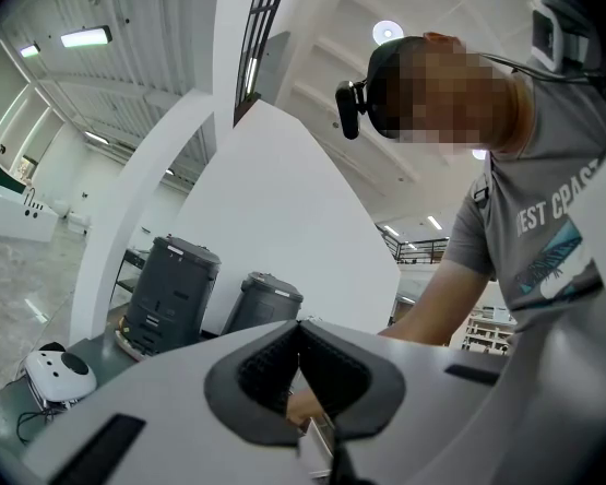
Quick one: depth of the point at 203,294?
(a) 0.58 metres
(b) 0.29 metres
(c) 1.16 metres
c
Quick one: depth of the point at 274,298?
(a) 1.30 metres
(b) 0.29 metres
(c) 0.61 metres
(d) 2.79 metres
a
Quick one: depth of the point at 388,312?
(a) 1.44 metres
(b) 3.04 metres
b
